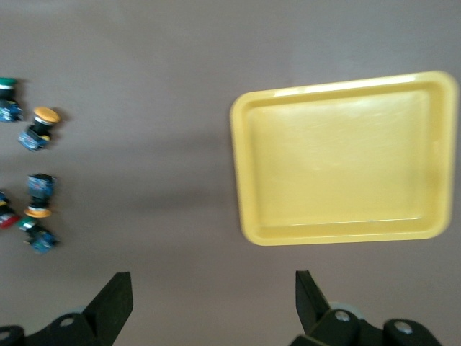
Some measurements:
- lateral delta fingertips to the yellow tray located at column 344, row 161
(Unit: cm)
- right 20.4 cm
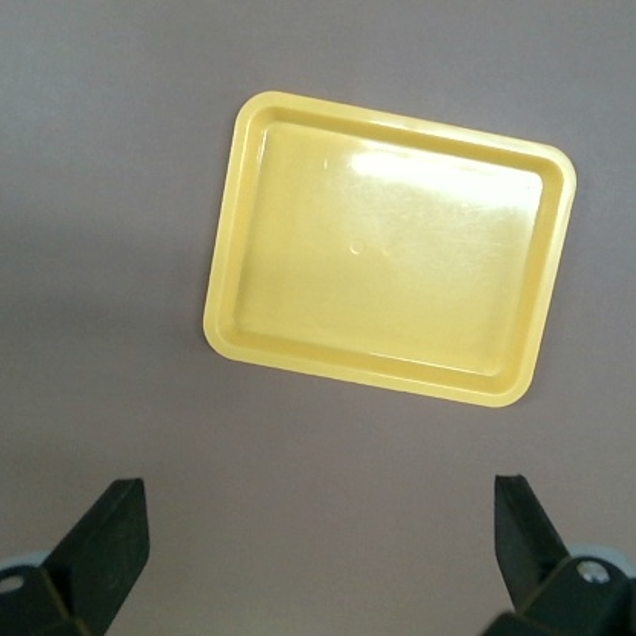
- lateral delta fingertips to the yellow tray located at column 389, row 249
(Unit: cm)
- right 4.5 cm
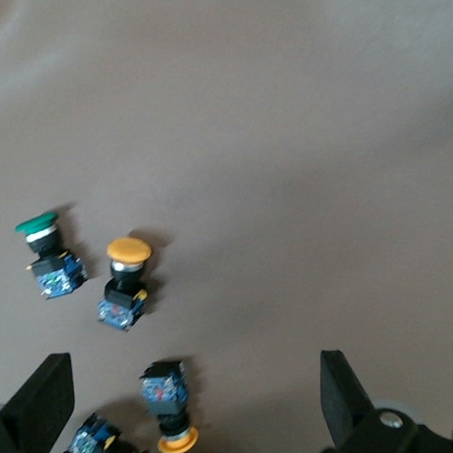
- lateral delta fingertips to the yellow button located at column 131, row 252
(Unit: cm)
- left 6.9 cm
